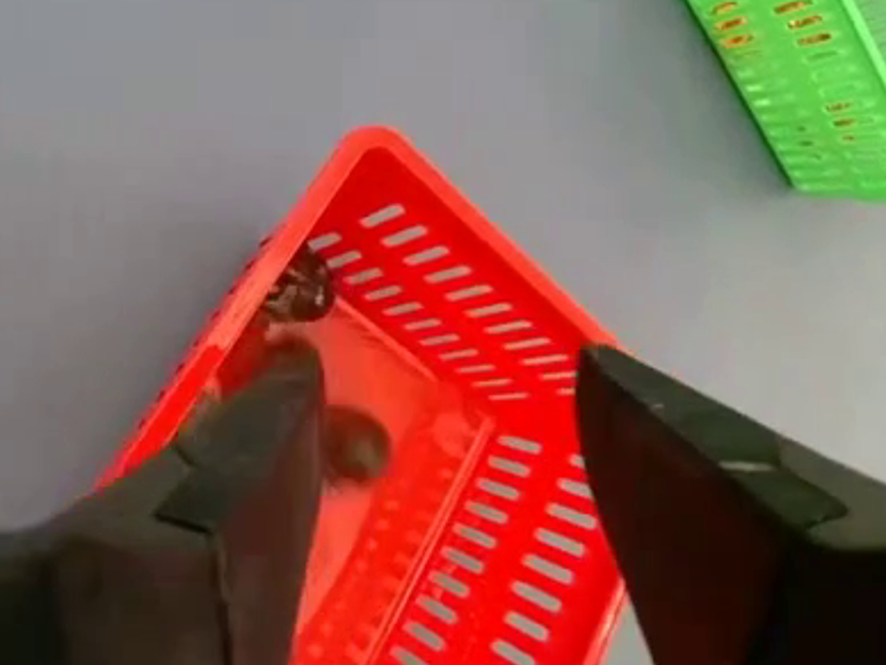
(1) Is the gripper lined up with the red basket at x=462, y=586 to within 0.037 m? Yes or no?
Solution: no
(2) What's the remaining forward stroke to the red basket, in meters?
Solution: 0.057 m
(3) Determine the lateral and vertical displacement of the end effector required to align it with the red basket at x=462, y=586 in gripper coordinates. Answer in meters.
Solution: 0.013 m right, 0.091 m down
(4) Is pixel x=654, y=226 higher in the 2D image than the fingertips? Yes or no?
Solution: yes
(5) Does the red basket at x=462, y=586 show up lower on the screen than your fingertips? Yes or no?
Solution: yes
